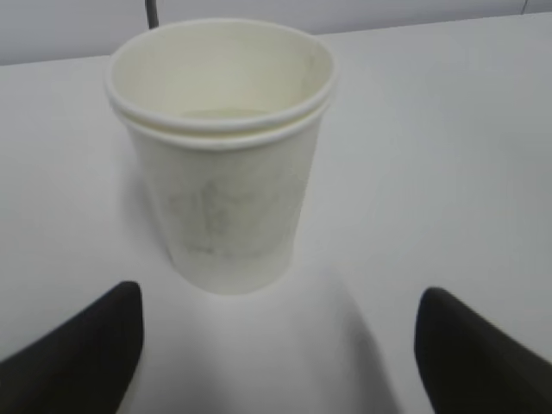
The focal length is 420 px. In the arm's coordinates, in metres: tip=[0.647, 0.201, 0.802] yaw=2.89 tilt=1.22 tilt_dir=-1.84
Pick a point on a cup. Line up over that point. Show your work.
Cup: at (225, 172)
Going straight down, the gripper lands at: (279, 362)
Error right in the image ≈ -0.017 m
Error up in the image ≈ 0.017 m
Image right, in the arm's axes = (cos(yaw), sin(yaw)) = (cos(2.89), sin(2.89)) = (-0.969, 0.249)
Image up, in the arm's axes = (-sin(yaw), cos(yaw)) = (-0.249, -0.969)
Move = error right · image right + error up · image up = -0.017 · (-0.969, 0.249) + 0.017 · (-0.249, -0.969) = (0.012, -0.021) m
New position = tip + move = (0.647, 0.201) + (0.012, -0.021) = (0.659, 0.180) m
Distance to move = √(0.012² + (-0.021)²) = 0.024 m
Lined up already (within 0.02 m)? 0.024 ≥ 0.02, so no
